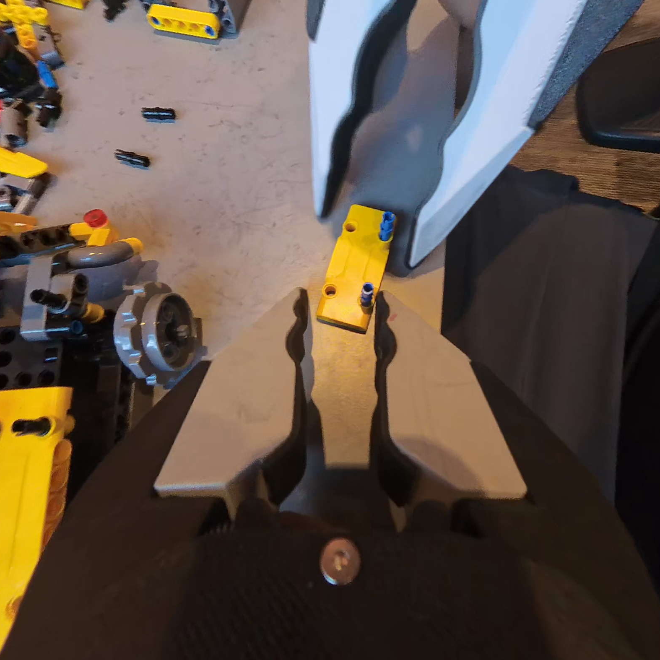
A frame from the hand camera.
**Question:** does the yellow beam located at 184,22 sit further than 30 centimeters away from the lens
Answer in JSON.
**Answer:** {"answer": false}

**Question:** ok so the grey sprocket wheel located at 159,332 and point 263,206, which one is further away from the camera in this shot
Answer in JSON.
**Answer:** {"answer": "point 263,206"}

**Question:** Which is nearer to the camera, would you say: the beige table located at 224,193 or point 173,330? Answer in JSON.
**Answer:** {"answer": "point 173,330"}

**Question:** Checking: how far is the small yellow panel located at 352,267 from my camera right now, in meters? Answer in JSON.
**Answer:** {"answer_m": 0.151}

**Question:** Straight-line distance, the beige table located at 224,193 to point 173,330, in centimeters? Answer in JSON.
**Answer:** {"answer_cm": 7.9}

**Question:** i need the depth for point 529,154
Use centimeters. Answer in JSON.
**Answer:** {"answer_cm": 91.7}

